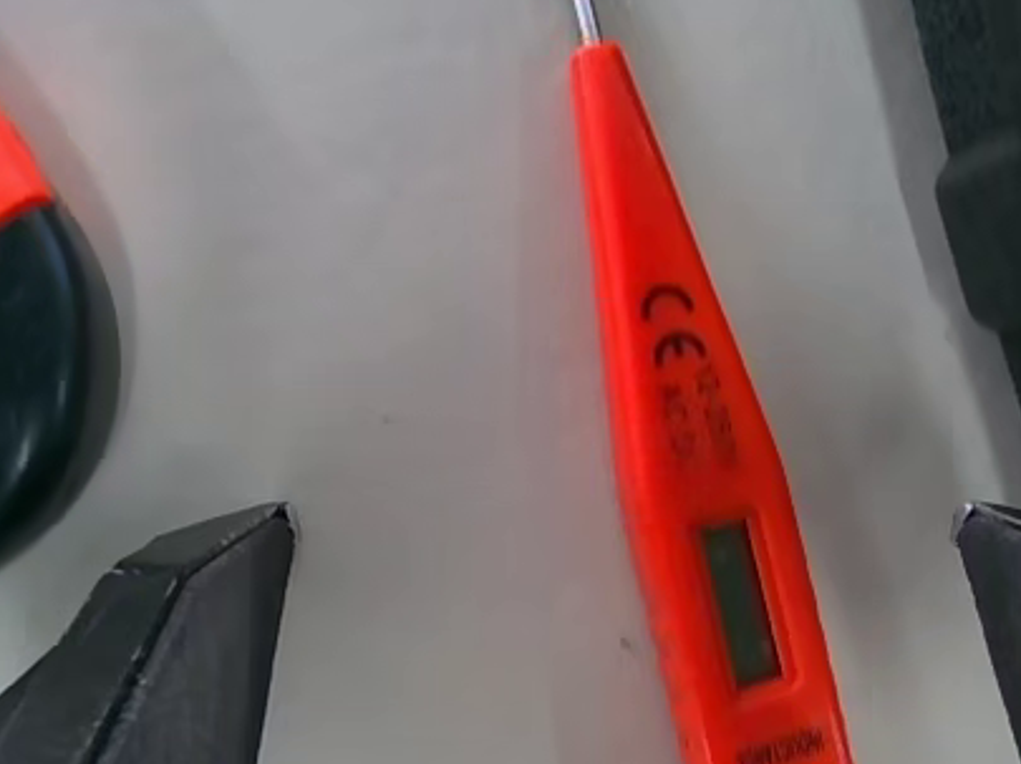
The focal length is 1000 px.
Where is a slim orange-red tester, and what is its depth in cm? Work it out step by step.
Position in the image: (709, 510)
Edges: (618, 464), (767, 429)
Size in pixels = √((767 − 618)² + (464 − 429)²) = 153 px
Physical size ≈ 1.6 cm
Distance from the camera = focal length × physical size / size in pixels = 1000 × 1.6 / 153 = 10.5 cm
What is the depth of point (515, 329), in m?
0.105
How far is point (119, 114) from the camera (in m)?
0.096
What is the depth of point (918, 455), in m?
0.114
